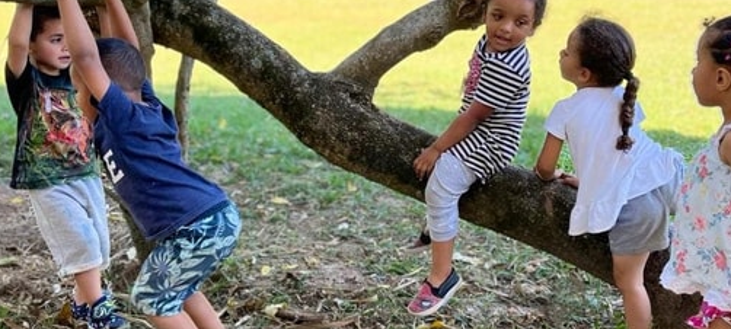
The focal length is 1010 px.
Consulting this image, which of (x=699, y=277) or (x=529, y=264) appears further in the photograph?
(x=529, y=264)

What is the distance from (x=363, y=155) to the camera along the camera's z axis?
346cm

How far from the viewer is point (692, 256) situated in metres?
2.65

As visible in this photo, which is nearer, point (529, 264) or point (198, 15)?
point (198, 15)

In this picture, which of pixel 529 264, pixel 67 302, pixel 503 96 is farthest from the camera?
pixel 529 264

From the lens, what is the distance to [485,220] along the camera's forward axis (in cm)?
340

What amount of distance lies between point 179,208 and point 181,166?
0.47 ft

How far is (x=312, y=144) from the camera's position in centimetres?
354

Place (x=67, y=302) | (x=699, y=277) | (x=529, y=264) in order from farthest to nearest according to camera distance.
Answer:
(x=529, y=264) → (x=67, y=302) → (x=699, y=277)

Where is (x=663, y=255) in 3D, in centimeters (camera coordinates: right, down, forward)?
(98, 30, 333)

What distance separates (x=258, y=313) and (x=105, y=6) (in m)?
1.29

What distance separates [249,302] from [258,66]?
0.95 metres

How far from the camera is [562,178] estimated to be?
3410 millimetres

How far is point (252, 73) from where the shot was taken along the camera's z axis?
357 cm

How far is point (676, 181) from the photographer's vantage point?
3.13 metres

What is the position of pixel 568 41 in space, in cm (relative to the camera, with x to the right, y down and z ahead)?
(61, -37, 304)

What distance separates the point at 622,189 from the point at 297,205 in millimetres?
2697

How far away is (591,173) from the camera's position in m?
3.09

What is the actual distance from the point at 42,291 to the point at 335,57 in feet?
40.9

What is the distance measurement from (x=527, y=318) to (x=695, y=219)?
1351 mm

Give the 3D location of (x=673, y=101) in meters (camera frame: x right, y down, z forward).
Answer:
(3.42, -0.70, 11.23)

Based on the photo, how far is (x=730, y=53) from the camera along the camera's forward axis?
2.50m

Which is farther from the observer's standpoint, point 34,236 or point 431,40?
point 34,236
